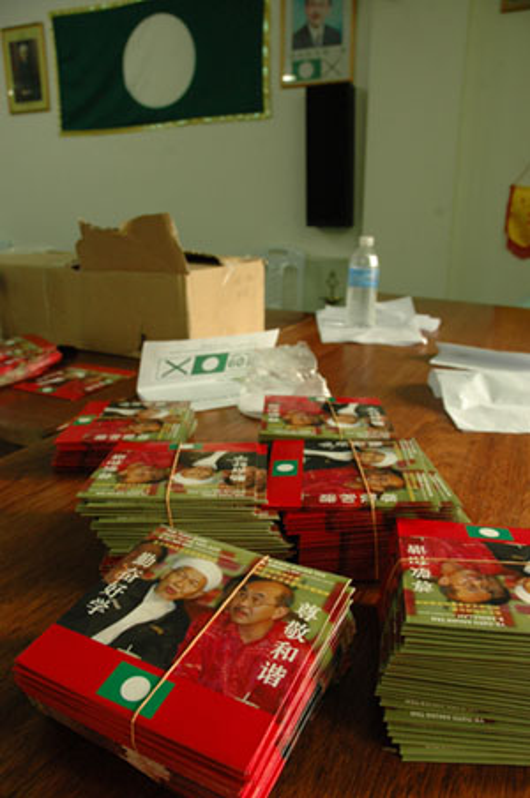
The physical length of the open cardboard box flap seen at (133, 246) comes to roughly 0.19 m.
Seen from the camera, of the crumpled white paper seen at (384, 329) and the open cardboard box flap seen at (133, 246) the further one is the crumpled white paper.
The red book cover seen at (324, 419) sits 1.02 m from the camera.
